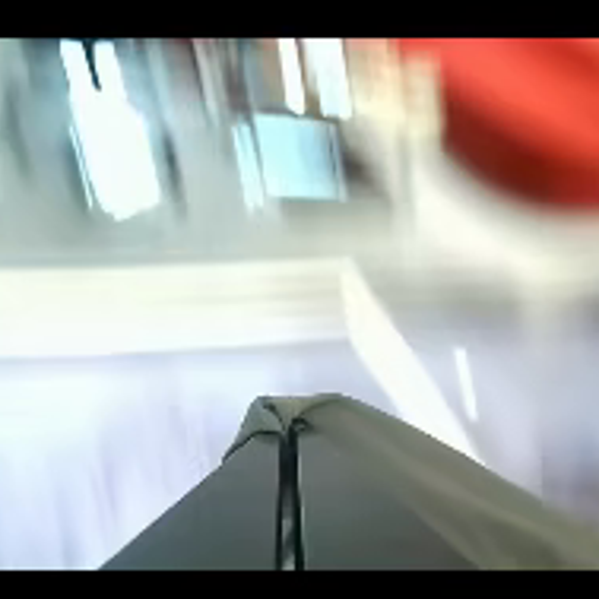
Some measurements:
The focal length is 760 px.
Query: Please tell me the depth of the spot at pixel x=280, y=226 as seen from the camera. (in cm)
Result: 108.0 centimetres.
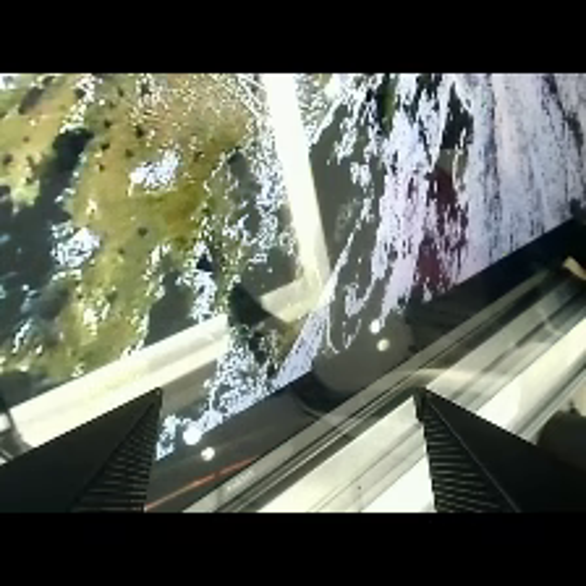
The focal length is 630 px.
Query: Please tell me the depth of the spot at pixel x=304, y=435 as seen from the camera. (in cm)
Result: 39.7 centimetres.
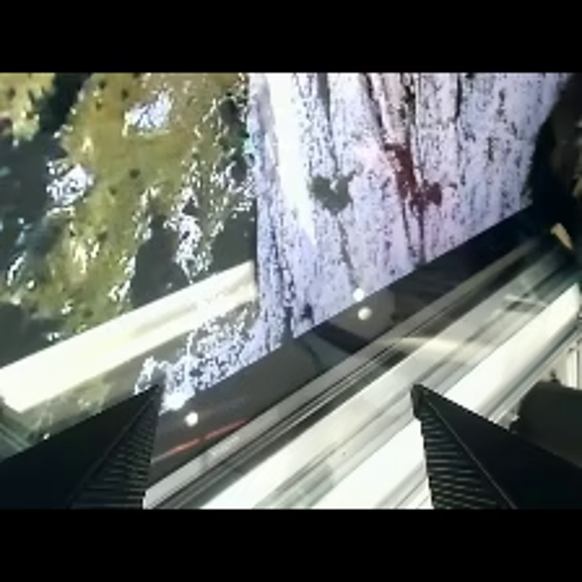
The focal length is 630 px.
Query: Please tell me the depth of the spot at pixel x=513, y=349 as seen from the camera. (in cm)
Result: 53.6 centimetres.
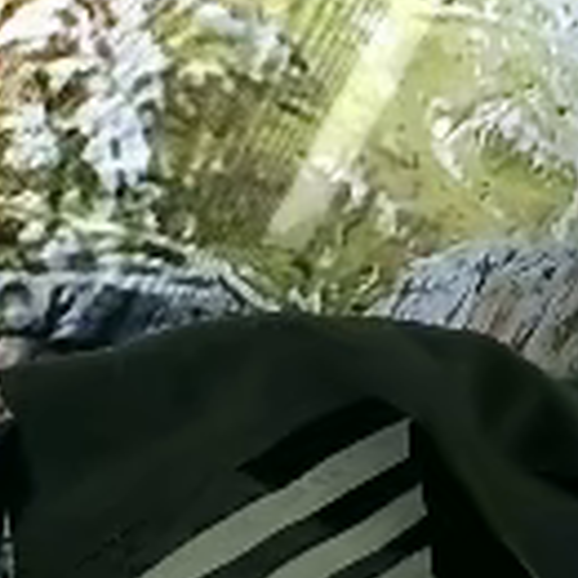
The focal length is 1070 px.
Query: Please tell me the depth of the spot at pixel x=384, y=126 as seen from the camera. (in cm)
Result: 21.7 centimetres.
